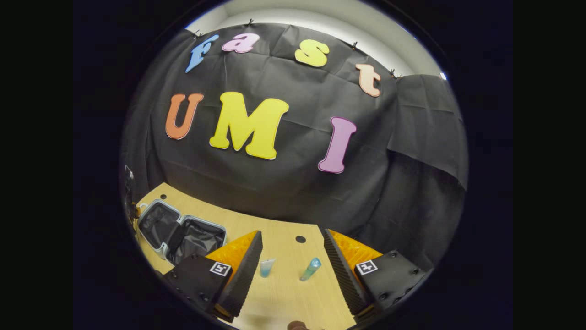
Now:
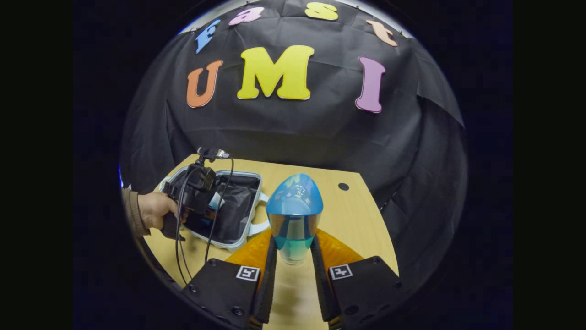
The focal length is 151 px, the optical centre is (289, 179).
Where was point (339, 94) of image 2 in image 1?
[303, 157]
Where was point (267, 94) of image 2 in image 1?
[236, 148]
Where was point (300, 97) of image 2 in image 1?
[266, 156]
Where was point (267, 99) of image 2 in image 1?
[236, 152]
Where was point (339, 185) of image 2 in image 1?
[297, 238]
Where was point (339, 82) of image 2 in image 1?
[306, 145]
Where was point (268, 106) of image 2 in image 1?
[235, 160]
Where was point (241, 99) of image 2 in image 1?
[213, 147]
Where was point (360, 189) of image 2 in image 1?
[316, 242]
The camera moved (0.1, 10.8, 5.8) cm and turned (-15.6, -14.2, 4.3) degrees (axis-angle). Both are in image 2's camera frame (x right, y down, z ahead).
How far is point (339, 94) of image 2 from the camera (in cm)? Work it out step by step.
In image 1: (303, 157)
Lens distortion: too large to triangulate
Estimated depth ≈ 57.7 cm
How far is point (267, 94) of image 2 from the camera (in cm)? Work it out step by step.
In image 1: (236, 148)
Lens distortion: too large to triangulate
Estimated depth ≈ 62.8 cm
